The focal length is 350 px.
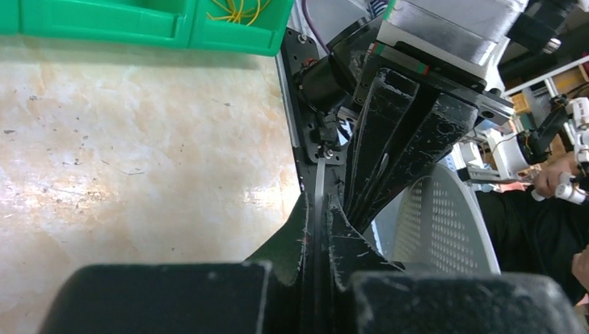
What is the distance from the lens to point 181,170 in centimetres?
31.1

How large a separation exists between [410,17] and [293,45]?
375 millimetres

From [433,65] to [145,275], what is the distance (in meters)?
0.168

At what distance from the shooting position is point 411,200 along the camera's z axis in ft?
0.684

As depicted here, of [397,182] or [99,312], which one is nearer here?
[99,312]

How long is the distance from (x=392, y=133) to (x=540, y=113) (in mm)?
3622

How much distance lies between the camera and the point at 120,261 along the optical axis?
25.4 cm

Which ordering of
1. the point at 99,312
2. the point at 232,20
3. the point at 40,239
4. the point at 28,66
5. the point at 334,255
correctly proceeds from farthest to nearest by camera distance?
the point at 232,20 → the point at 28,66 → the point at 40,239 → the point at 334,255 → the point at 99,312

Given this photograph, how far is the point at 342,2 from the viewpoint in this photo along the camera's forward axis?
657 mm

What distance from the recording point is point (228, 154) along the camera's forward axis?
35.1cm

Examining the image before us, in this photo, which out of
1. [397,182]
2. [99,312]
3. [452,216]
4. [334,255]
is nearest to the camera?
[99,312]

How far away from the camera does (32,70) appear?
0.256 m

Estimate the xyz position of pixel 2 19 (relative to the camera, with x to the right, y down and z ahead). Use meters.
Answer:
(-0.177, -0.090, 0.221)

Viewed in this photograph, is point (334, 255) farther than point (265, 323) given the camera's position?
Yes

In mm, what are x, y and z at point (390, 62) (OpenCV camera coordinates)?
(48, -52, 169)

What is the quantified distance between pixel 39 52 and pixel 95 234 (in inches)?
5.49

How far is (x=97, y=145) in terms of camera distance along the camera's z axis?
0.883ft

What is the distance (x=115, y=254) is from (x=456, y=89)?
244mm

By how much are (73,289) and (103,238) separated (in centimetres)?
24.6

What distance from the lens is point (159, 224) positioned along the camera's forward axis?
282 millimetres

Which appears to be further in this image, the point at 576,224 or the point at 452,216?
the point at 576,224

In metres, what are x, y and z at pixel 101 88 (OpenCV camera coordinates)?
(-0.153, -0.063, 0.286)

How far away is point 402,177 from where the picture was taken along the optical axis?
0.198 meters
